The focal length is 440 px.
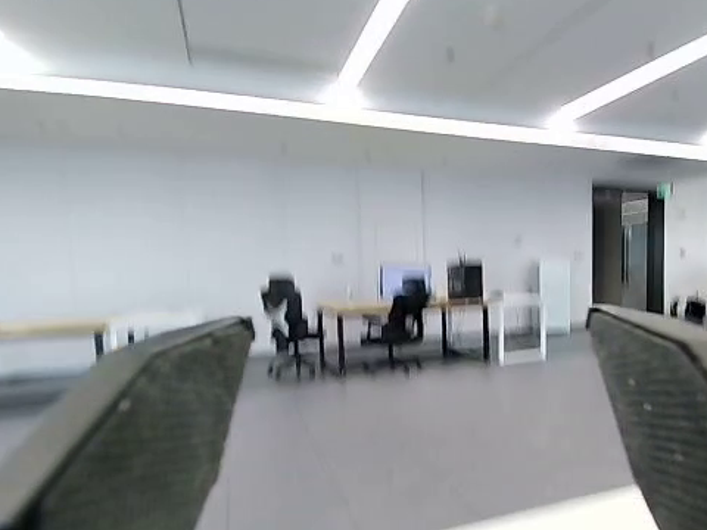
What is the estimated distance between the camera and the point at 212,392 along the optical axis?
8.0 cm

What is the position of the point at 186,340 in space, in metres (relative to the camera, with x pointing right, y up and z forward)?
(-0.027, -0.013, 0.075)

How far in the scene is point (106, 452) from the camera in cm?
5.6

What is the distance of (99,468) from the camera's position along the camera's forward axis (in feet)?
0.18

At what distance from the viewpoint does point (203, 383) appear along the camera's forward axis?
77mm

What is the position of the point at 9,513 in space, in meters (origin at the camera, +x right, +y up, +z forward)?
(-0.033, -0.024, 0.044)

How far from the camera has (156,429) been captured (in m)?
0.07

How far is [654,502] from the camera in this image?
6.7 cm

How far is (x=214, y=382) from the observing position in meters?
0.08

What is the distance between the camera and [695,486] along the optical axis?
2.25 inches

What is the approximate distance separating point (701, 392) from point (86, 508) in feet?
0.26

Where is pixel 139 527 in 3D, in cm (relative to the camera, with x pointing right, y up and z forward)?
(-2.9, -3.6, 6.1)

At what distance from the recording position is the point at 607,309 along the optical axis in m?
0.08
